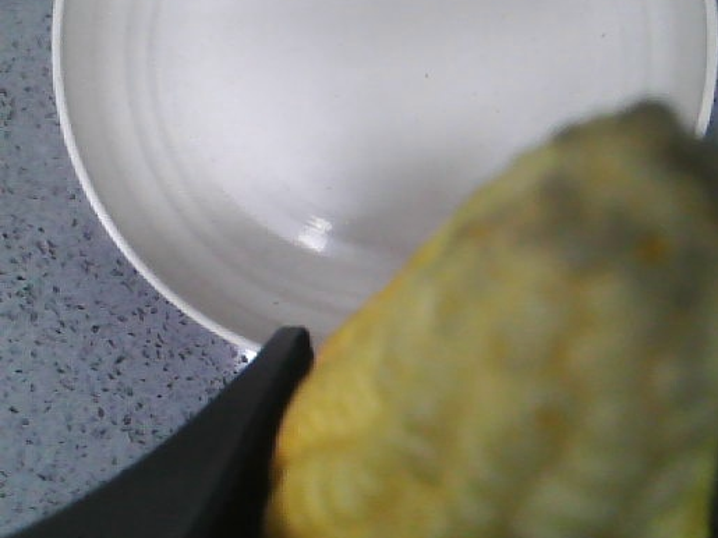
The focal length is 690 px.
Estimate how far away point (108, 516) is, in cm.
6.7
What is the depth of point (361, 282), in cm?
22.1
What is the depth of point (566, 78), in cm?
22.0
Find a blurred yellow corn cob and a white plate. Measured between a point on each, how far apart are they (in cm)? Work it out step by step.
Blurred yellow corn cob: at (530, 364), depth ≈ 7.3 cm
White plate: at (349, 73), depth ≈ 22.1 cm
Offset across the image ≈ 6.8 cm
Depth offset = 22.1 − 7.3 = 14.8 cm
Straight-line distance = √(offset across the image² + depth offset²) = √(6.8² + 14.8²) = 16.3 cm
